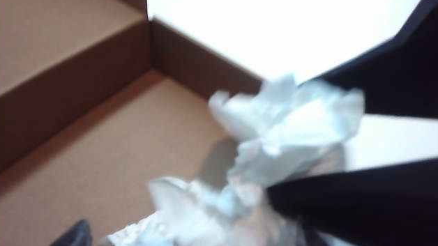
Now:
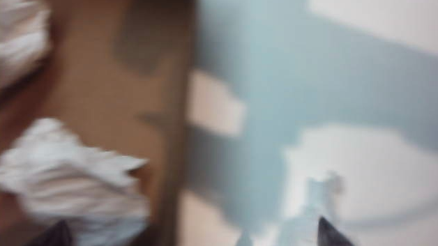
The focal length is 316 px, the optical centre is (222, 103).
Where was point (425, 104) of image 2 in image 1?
out of view
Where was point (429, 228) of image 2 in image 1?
out of view
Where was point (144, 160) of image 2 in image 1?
out of view
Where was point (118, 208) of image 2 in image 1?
out of view
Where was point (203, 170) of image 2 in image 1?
out of view
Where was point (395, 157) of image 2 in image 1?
out of view
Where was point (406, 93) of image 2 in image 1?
out of view
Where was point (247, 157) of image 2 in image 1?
out of view
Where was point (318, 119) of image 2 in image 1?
out of view
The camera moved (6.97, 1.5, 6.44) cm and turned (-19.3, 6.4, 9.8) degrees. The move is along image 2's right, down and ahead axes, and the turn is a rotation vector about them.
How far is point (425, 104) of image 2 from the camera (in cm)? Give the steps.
Same point in image 1: out of view, so can't triangulate
Estimated depth: about 21.3 cm
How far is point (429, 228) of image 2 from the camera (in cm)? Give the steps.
Same point in image 1: out of view, so can't triangulate
Estimated depth: about 18.0 cm
